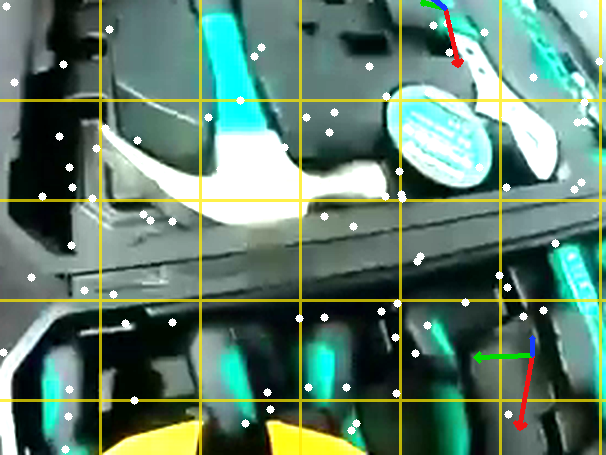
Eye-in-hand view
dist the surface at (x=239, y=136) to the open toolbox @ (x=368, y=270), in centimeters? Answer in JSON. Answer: {"result_cm": 6.8}
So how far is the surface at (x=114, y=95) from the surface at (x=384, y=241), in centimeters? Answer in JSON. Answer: {"result_cm": 11.8}
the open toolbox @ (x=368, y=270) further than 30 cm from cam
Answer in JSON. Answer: {"result": false}
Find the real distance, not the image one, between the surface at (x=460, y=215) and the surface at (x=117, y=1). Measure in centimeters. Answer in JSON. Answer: {"result_cm": 18.5}
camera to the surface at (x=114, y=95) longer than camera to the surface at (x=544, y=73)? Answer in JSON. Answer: {"result": false}
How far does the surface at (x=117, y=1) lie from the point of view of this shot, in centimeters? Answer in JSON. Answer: {"result_cm": 19.2}
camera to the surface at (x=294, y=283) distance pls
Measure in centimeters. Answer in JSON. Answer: {"result_cm": 15.0}
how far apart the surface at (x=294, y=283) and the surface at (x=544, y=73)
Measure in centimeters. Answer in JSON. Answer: {"result_cm": 21.6}
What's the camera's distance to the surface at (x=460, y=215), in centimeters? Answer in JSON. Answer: {"result_cm": 17.8}
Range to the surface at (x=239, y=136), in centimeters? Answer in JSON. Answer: {"result_cm": 17.1}
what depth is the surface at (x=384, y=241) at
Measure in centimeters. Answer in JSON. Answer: {"result_cm": 16.5}
